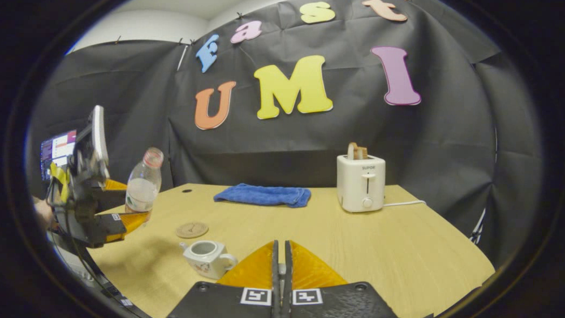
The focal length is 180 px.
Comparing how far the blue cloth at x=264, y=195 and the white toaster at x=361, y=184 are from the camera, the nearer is the white toaster.
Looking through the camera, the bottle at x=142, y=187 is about 21 cm away.
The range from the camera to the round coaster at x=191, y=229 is 38 cm.
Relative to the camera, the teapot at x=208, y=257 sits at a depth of 19 cm.
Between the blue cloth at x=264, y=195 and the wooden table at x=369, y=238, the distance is 43 cm.
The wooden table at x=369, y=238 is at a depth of 30 cm.
